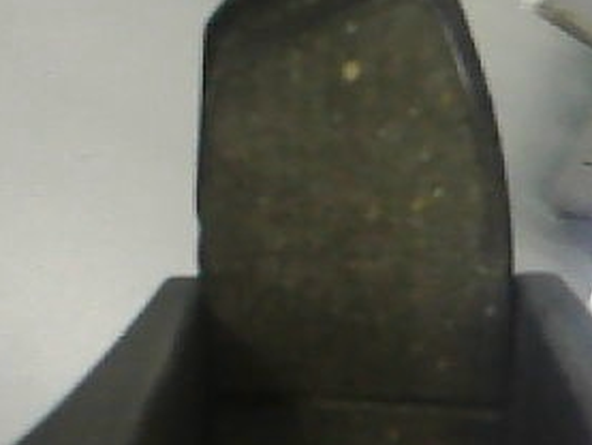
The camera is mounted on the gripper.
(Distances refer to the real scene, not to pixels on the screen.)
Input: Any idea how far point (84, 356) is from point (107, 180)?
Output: Point (84, 356) and point (107, 180) are 250 mm apart.
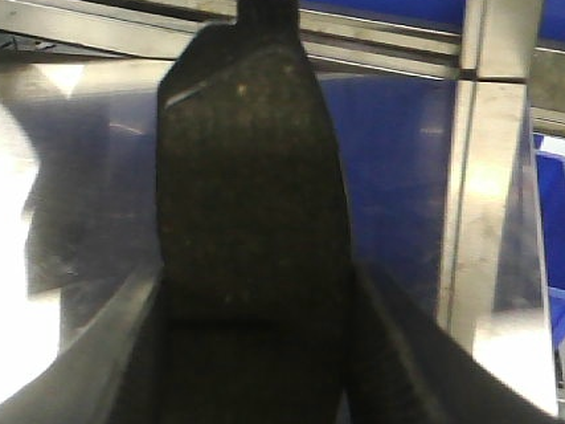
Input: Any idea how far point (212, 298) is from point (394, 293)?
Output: Point (212, 298) and point (394, 293) are 30 mm apart.
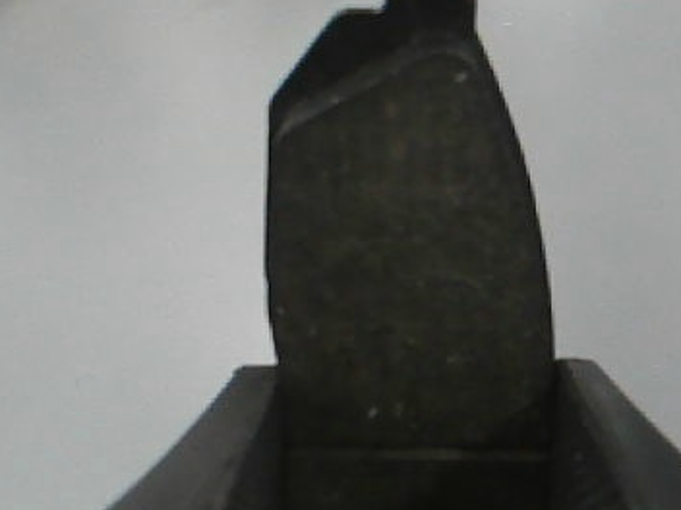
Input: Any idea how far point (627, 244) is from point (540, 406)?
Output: Point (627, 244) and point (540, 406) are 1670 mm apart.
